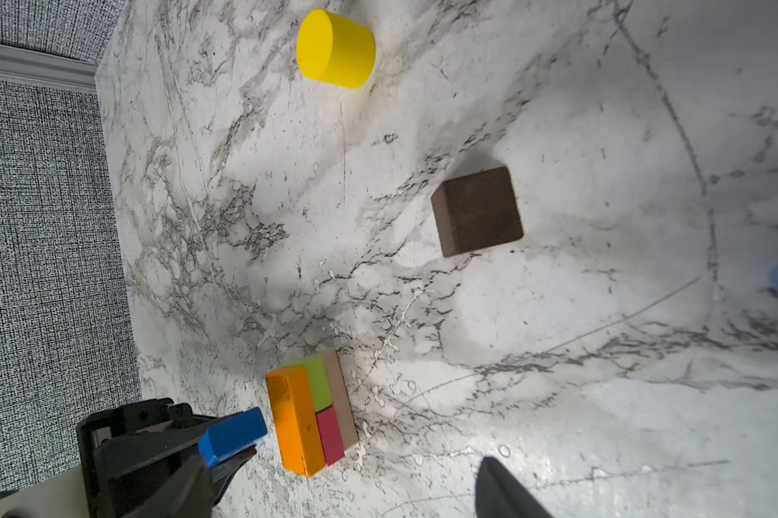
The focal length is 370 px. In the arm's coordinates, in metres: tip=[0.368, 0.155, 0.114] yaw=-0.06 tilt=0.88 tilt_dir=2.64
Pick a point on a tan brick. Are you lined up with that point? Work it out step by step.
Tan brick: at (342, 398)
Spot straight below the gripper: (508, 368)
Gap right in the picture ≈ -0.104 m
Gap up in the picture ≈ -0.048 m
Picture right, in the arm's axes = (cos(yaw), sin(yaw)) = (cos(-0.06), sin(-0.06)) = (0.998, -0.060)
Picture up, in the arm's axes = (-sin(yaw), cos(yaw)) = (0.060, 0.998)
Move = gap right × picture right + gap up × picture up = -0.104 × (0.998, -0.060) + (-0.048) × (0.060, 0.998) = (-0.107, -0.042) m
Target = tip + move = (0.368, 0.155) + (-0.107, -0.042) = (0.261, 0.113) m
Length of the move = √((-0.107)² + (-0.042)²) = 0.115 m
Lined up (within 0.02 m)? 0.115 ≥ 0.02, so no
